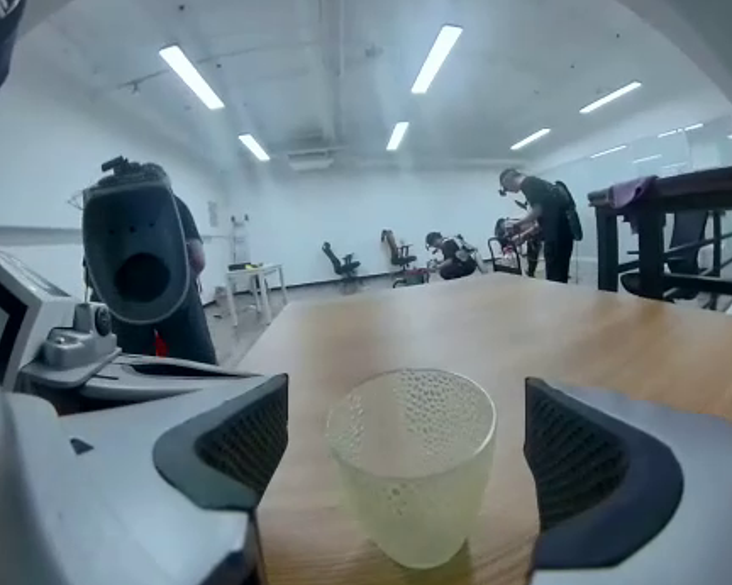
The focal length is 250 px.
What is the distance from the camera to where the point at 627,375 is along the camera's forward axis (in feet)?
0.678

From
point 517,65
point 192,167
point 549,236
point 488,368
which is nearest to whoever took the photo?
point 488,368

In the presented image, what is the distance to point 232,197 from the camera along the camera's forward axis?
5.693m

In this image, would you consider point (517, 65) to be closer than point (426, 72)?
No

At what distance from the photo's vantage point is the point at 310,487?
18.0 cm

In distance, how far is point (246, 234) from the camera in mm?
5922

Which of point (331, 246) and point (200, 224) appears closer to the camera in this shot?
point (200, 224)

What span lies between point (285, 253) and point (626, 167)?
7.321 meters

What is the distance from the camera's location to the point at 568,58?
2.112m

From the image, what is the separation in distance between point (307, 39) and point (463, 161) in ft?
14.193

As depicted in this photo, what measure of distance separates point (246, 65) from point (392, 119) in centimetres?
279.0

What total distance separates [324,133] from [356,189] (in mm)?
1452

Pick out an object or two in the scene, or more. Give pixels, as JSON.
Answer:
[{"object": "cup", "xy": [414, 465]}]

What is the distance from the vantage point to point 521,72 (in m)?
2.654

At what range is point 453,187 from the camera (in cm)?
540.8

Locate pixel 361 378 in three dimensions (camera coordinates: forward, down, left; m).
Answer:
(0.346, 0.118, 0.007)

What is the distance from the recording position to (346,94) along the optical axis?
10.939 feet

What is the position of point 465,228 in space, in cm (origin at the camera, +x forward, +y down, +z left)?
(553.7, -149.0, -231.7)
